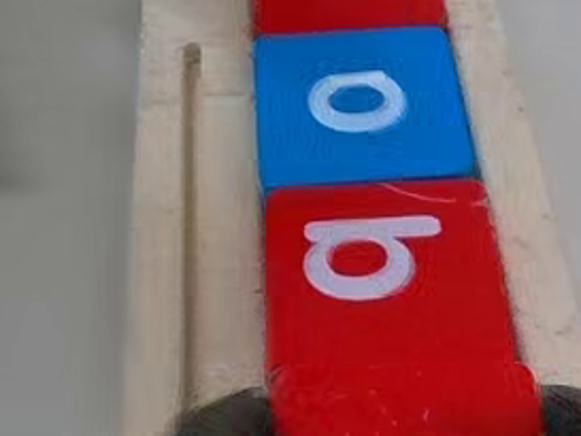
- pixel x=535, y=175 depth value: 0.122 m
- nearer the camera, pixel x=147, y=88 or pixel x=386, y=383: Pixel x=386, y=383
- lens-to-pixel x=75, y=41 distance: 0.153 m
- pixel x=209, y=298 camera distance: 0.114 m
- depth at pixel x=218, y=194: 0.124 m
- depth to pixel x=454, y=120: 0.123 m
